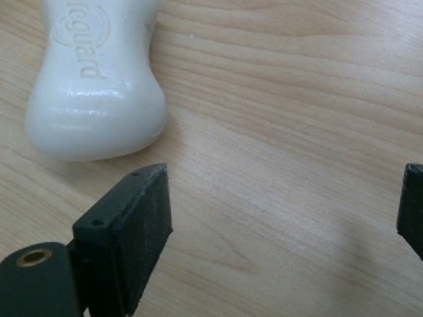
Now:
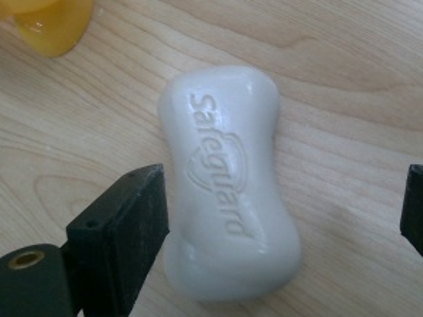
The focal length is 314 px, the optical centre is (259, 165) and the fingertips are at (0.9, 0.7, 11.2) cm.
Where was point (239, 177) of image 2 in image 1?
[100, 35]
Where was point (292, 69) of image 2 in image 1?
out of view
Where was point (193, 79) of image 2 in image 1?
out of view
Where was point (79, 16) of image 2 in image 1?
out of view
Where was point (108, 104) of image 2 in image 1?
[3, 27]
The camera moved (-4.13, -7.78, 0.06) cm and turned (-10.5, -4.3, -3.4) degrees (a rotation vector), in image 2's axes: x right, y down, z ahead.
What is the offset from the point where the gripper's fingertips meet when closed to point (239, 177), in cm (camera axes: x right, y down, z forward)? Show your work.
In image 1: (100, 35)
Lens distortion: small
Without the rotation = (100, 35) rotated by (10.5, 4.3, 3.4) degrees = (124, -42)
Shift in y = -42 - 177 = -219 px
Pixels from centre = -42 - 165 = -207 px
Depth = (focal length × move down - pixels from centre × move ahead) / shift = (314 × (-7.78) - (-207) × 0.06) / (-219) = (-2442.92 - (-12.42)) / (-219) = -2430.5 / (-219) = 11.1 cm
Right of the camera = (x - centre x) × depth / focal length = (239 - 259) × 11.1 / 314 = -0.7 cm
Down from the camera = (y - centre y) × depth / focal length = (177 - 165) × 11.1 / 314 = 0.4 cm
From the fingertips = (right, down, depth) - fingertips = (-0.7, 0.4, 11.1) - (0.9, 0.7, 11.2) = (-1.6, -0.3, -0.1) cm
Between the fingers? yes
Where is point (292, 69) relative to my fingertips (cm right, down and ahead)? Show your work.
In image 1: out of view, so can't triangulate
Depth by eye ≈ 15.4 cm
Right of the camera = (x - centre x) × depth / focal length = (292 - 259) × 15.4 / 314 = 1.6 cm
Down from the camera = (y - centre y) × depth / focal length = (69 - 165) × 15.4 / 314 = -4.7 cm
From the fingertips = (right, down, depth) - fingertips = (1.6, -4.7, 15.4) - (0.9, 0.7, 11.2) = (0.7, -5.4, 4.2) cm
Between the fingers? no
